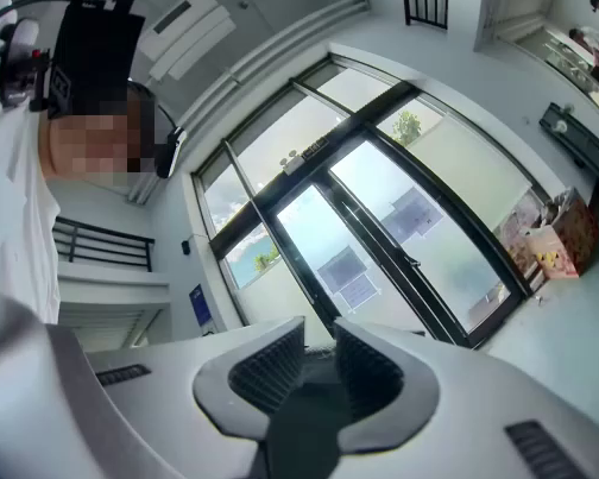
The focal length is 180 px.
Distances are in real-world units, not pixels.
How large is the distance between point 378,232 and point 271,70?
324.7 centimetres

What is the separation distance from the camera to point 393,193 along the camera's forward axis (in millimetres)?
1633

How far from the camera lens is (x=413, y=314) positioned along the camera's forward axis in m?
1.379

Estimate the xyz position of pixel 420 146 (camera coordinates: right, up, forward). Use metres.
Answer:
(1.338, 1.034, 1.602)

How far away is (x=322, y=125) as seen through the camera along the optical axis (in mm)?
2240

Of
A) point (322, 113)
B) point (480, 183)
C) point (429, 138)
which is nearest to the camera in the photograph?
point (480, 183)

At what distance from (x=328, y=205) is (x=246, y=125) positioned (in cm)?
230.1

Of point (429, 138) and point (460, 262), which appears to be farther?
point (429, 138)

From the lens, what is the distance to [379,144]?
1.780 meters

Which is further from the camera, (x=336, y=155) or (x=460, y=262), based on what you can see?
(x=336, y=155)

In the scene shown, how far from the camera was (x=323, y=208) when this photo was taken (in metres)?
1.919

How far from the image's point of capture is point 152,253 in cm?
258.2

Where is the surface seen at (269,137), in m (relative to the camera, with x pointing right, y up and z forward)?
(-0.504, 1.605, 2.592)

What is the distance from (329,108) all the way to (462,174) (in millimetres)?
2009

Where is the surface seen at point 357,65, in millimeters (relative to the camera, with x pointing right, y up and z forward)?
(929, 2986, 2218)

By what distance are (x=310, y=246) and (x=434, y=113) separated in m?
2.312

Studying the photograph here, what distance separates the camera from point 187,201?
2471mm

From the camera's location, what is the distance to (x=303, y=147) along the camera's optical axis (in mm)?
2268

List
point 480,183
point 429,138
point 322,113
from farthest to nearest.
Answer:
point 322,113 → point 429,138 → point 480,183

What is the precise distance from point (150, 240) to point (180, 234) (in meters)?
0.830

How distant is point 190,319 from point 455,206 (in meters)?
3.140

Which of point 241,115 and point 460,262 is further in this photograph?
point 241,115

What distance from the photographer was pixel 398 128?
1773 millimetres
